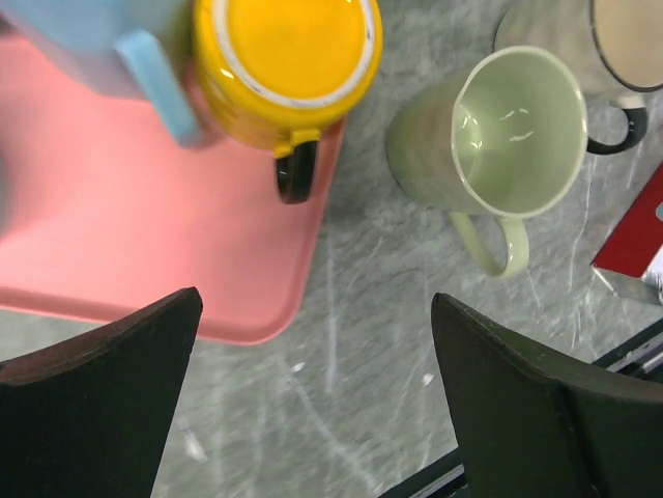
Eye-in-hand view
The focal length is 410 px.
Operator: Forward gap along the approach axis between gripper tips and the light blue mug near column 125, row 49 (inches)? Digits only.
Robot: 3.1
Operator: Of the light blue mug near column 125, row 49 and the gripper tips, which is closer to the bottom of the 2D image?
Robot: the gripper tips
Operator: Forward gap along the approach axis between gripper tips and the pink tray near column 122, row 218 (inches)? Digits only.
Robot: 3.4
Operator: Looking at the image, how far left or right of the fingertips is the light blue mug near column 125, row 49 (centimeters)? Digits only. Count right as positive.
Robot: -7.5
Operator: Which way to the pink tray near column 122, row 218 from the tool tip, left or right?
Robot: left
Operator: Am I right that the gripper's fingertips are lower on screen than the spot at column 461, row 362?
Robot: no
